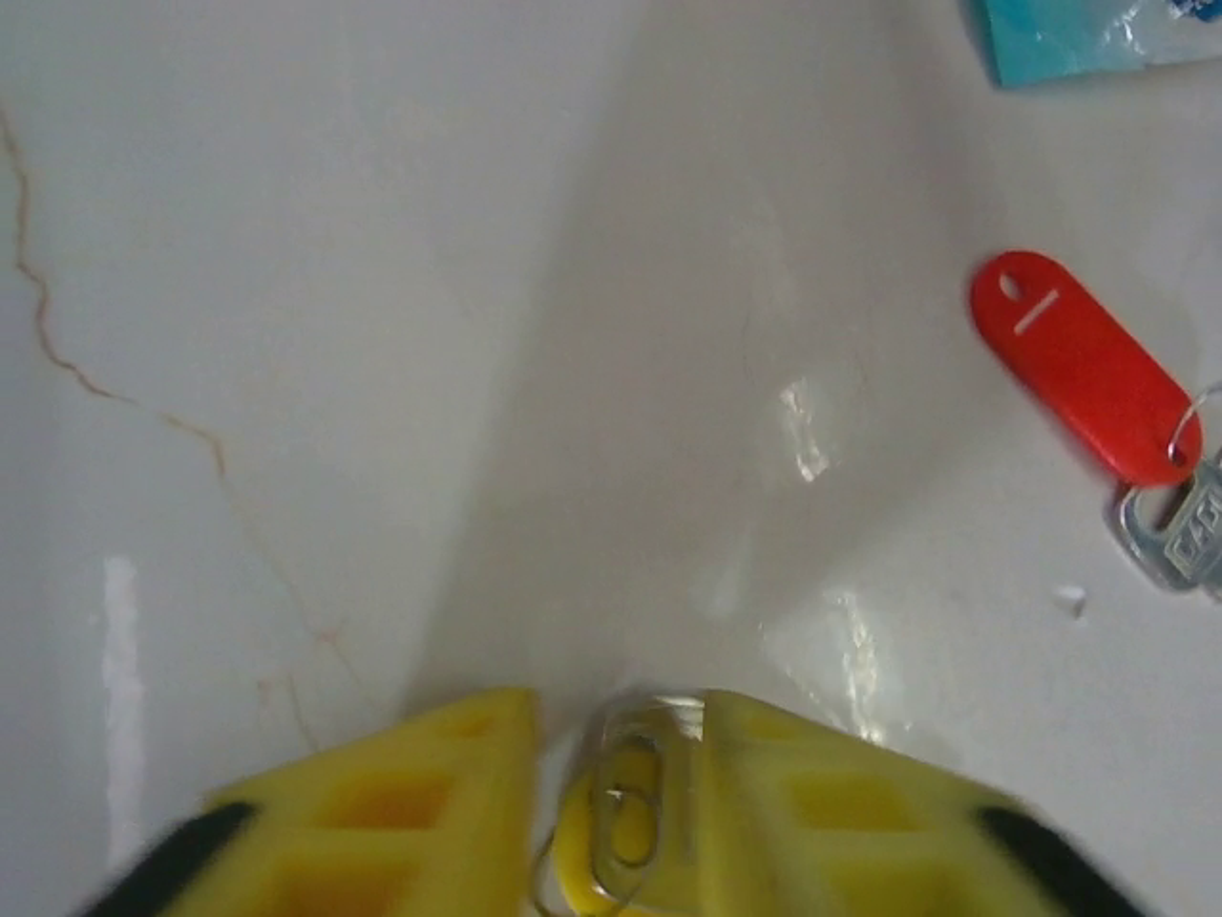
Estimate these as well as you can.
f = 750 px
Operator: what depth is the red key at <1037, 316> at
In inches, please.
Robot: 5.1 inches
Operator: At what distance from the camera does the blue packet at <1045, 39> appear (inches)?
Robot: 5.6 inches
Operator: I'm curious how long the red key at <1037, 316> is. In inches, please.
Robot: 1.9 inches
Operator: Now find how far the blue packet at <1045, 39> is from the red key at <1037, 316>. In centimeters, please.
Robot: 5.9 centimeters
